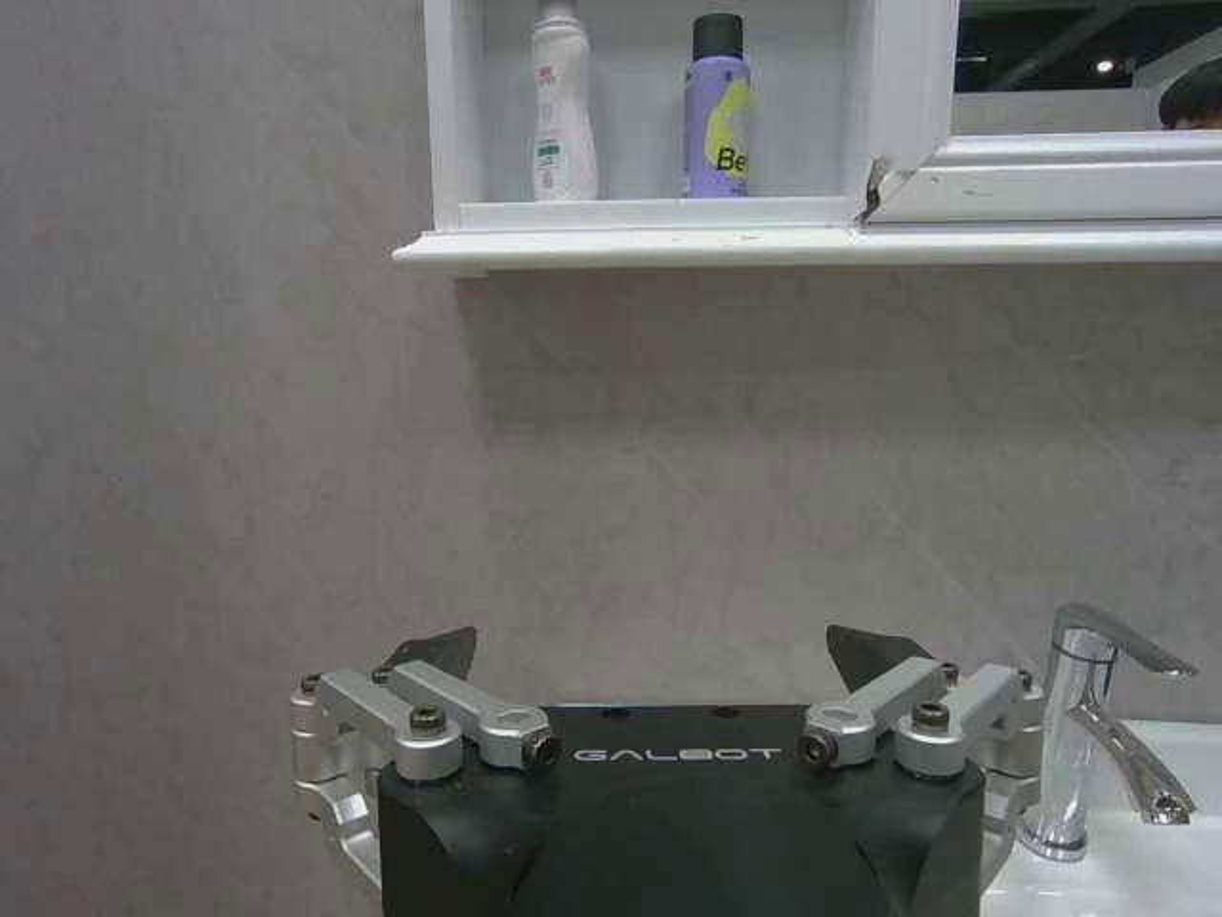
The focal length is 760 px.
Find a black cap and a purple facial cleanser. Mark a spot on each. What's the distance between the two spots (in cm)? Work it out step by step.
Black cap: at (718, 29), depth: about 49.2 cm
Purple facial cleanser: at (718, 75), depth: about 49.4 cm
Gap in the image plane: about 2.9 cm
Depth gap = 49.4 - 49.2 = 0.2 cm
Straight-line distance = sqrt(gap in the image plane^2 + depth gap^2) = sqrt(2.9^2 + 0.2^2) = 2.9 cm
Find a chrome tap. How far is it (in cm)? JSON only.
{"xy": [1089, 639], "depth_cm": 51.8}
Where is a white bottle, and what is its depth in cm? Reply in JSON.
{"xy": [566, 161], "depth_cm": 51.1}
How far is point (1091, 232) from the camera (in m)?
0.46
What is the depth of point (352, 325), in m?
0.62
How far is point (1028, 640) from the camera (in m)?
0.62
